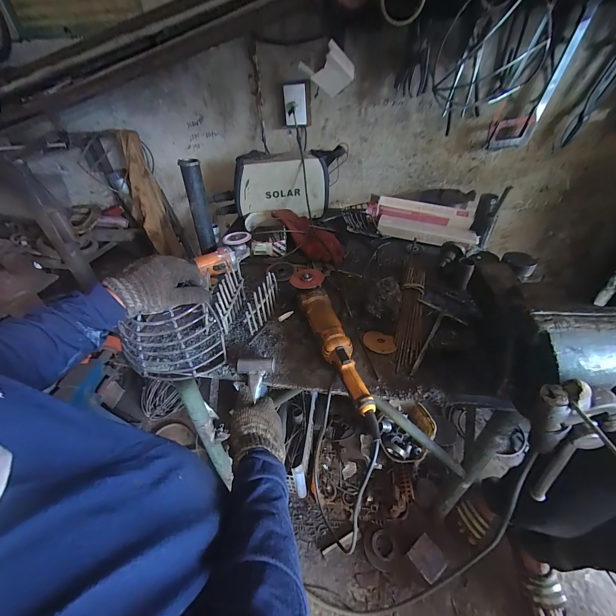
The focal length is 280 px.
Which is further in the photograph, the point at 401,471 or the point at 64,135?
the point at 401,471

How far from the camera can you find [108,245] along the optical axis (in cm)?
124.9

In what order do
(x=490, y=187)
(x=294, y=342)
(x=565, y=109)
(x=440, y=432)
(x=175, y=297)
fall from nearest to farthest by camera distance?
(x=175, y=297) → (x=294, y=342) → (x=565, y=109) → (x=490, y=187) → (x=440, y=432)

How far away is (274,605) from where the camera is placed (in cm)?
24.3

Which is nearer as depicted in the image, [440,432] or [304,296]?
[304,296]

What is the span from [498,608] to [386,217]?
1.32m

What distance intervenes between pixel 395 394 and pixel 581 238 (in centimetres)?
122.5

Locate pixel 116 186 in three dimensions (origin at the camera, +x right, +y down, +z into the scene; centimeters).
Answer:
(-79.5, -50.5, 117.5)

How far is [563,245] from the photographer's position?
118.3 centimetres

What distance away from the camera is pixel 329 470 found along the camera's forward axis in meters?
1.17

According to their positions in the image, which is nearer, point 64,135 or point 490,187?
point 64,135

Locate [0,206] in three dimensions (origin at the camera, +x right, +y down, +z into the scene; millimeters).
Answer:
(-1254, -414, 1155)

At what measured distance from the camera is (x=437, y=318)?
657mm

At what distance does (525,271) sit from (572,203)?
69.6 centimetres

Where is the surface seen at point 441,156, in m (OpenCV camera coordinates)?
(0.503, -0.568, 1.065)

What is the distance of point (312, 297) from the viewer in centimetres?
64.8

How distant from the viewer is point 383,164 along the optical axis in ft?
3.62

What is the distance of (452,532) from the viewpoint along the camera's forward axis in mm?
1015

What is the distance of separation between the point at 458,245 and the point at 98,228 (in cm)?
146.6

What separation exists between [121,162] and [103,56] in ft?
1.47

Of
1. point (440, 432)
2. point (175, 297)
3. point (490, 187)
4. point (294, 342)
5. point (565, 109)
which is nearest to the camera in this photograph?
point (175, 297)

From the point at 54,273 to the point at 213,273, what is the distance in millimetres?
816

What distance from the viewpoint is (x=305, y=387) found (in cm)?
54.2
